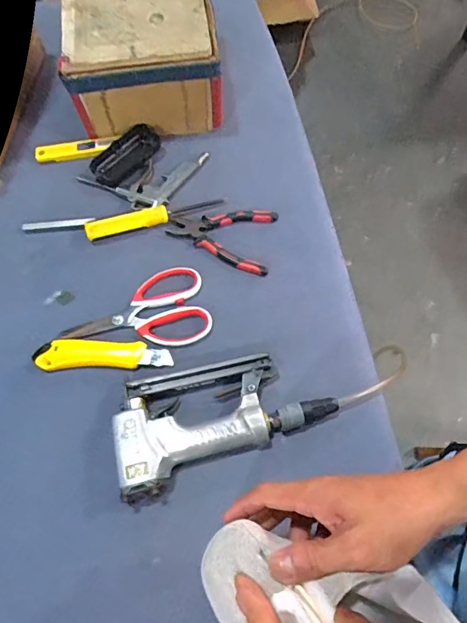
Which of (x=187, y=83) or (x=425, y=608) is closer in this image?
(x=425, y=608)

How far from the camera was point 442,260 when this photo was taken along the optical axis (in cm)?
146.6

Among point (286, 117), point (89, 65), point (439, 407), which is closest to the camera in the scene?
point (89, 65)

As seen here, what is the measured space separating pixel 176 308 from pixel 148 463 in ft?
0.634

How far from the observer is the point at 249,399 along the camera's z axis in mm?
525

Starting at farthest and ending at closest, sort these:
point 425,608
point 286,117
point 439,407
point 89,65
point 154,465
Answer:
1. point 439,407
2. point 286,117
3. point 89,65
4. point 154,465
5. point 425,608

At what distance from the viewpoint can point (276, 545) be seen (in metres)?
0.328

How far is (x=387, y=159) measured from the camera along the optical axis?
1.597 metres

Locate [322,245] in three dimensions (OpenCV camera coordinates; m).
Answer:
(0.125, -0.093, 0.635)

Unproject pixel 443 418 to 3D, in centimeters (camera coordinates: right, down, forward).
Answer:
(59.0, 30.0, 128.0)

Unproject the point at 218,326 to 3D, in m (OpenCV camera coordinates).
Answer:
(-0.020, 0.019, 0.583)

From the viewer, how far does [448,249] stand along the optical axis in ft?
4.837

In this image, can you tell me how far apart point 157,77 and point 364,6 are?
1703 mm

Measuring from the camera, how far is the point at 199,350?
56.7 cm

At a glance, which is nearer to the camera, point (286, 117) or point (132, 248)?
point (132, 248)

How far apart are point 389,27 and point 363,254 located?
4.012 ft

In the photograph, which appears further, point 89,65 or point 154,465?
point 89,65

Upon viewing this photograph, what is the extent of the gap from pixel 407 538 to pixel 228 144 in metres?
0.602

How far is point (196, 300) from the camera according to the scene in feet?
1.944

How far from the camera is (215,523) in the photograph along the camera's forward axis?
496mm

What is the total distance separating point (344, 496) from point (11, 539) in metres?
0.369

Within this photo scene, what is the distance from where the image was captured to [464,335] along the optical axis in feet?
4.503

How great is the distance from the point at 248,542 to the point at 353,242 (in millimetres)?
1209
